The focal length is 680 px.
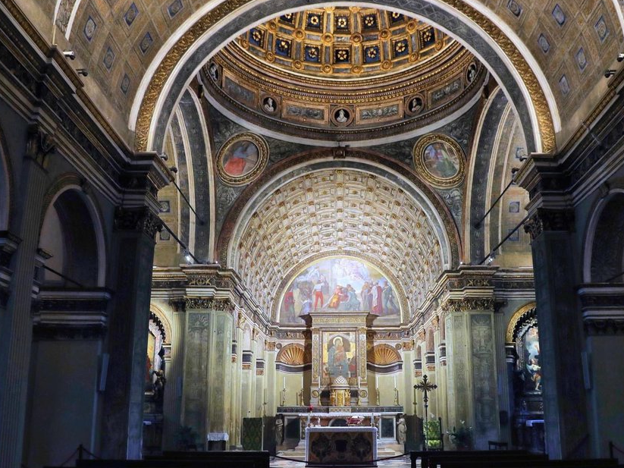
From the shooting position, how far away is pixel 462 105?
838 inches

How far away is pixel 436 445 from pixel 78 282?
15403 millimetres

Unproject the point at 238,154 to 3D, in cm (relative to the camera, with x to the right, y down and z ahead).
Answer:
(-250, -272, 2323)

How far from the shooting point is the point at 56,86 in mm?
10318

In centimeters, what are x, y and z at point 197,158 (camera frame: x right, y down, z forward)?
(-372, -247, 2221)

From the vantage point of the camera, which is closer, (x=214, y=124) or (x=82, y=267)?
(x=82, y=267)

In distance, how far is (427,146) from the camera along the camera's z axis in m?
23.0

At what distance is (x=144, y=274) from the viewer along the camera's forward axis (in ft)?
43.8

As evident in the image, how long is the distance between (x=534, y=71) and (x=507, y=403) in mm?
11830

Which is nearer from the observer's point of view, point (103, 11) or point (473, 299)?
point (103, 11)

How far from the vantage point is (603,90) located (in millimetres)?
11656

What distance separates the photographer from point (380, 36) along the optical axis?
22727 millimetres

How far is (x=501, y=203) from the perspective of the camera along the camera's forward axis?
73.0 feet

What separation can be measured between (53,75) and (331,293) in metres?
28.7

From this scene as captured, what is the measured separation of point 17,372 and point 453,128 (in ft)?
53.9

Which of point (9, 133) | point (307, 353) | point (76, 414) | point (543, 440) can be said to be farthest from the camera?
point (307, 353)

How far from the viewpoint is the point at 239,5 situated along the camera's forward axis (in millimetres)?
14198

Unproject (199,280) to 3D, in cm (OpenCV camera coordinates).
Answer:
(-376, 156, 2281)

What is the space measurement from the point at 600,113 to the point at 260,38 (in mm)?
13458

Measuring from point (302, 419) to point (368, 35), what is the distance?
1818 cm

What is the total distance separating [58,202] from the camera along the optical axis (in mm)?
12022

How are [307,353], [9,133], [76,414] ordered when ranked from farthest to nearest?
[307,353]
[76,414]
[9,133]

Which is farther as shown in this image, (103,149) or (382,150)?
(382,150)
